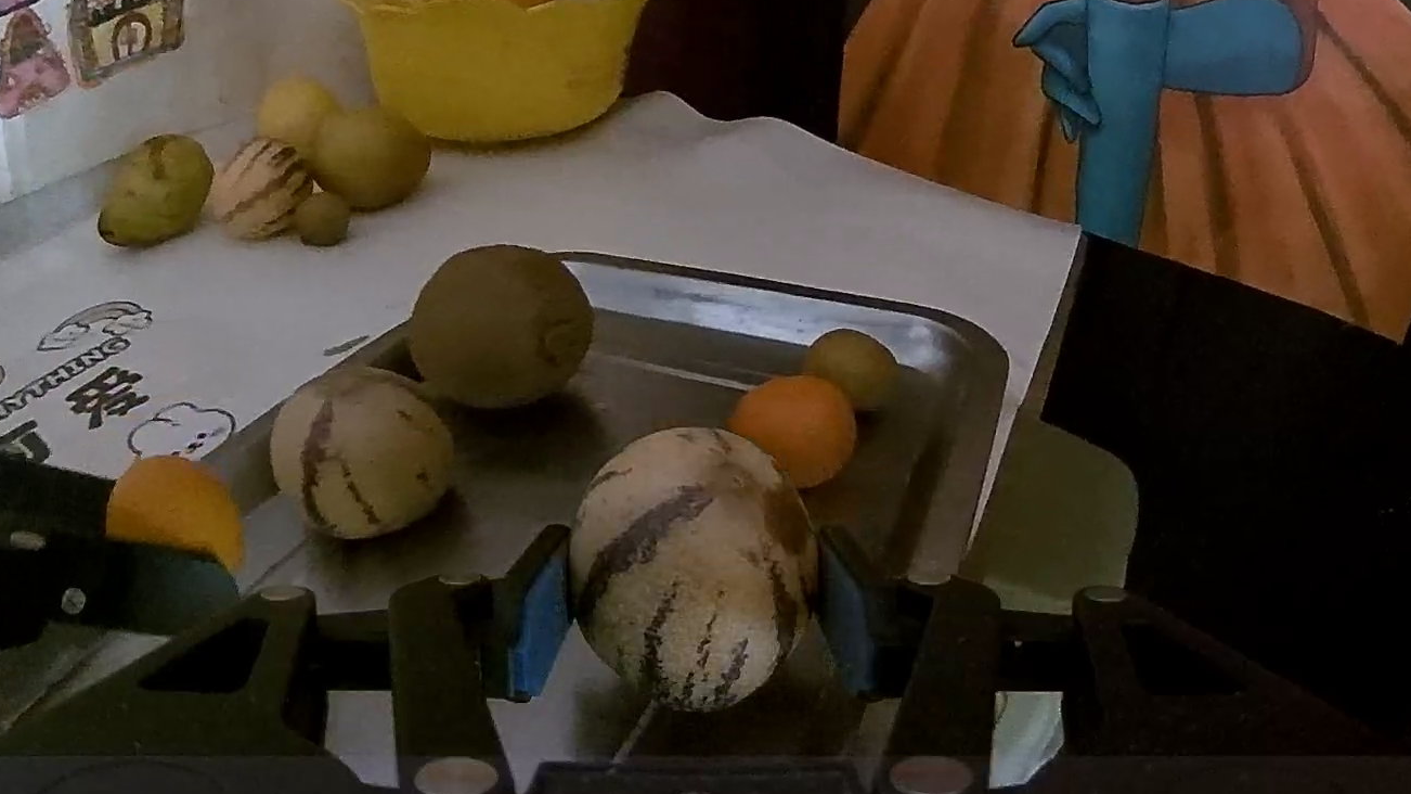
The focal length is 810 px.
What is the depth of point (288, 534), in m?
0.202
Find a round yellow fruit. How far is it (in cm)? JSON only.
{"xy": [370, 157], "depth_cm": 37.4}
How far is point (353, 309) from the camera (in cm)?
31.1
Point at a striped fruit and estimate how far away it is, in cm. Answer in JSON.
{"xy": [695, 559], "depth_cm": 11.9}
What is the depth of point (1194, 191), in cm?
58.9
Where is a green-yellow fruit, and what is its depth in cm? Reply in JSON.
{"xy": [158, 187], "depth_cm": 33.9}
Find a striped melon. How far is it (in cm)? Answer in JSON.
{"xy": [358, 451], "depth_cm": 18.6}
